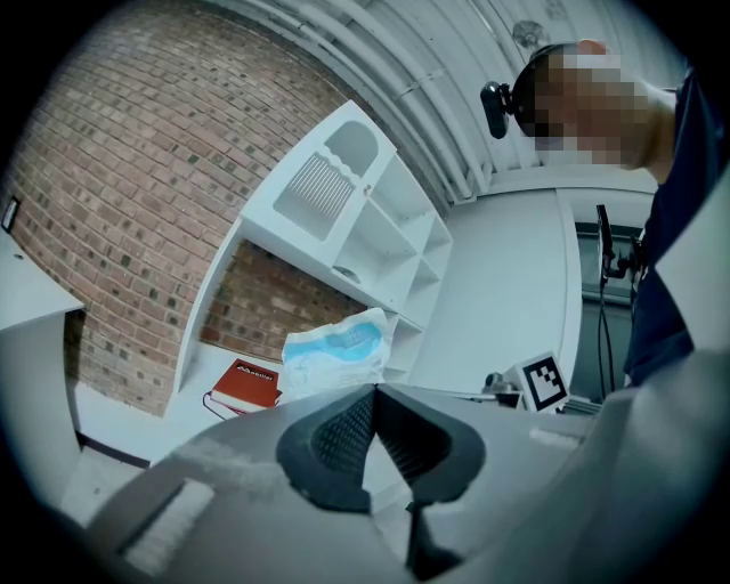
1. Looking at this photo, is point x=265, y=183 or point x=472, y=332 farther from where the picture was taken?
[A] point x=265, y=183
[B] point x=472, y=332
B
2. Give me the direct distance from point x=394, y=196 to point x=460, y=337.
[A] 1.003 meters
[B] 1.801 meters
A
3. Please tell me the depth of point x=303, y=313 as seen from the camera.
[A] 1.706 meters
[B] 0.798 meters
B
4. Can you tell how far point x=524, y=297 is from the camera?
[A] 0.901 meters
[B] 1.598 meters
A
5. In the actual world, point x=265, y=183 is how far from point x=453, y=327?
[A] 1.288 meters
[B] 0.796 meters
A
6. Point x=460, y=337 is less than 0.6 meters from camera, true?
[A] Yes
[B] No
B
7. What is the depth value of point x=453, y=327?
[A] 2.151 meters
[B] 1.145 meters
B
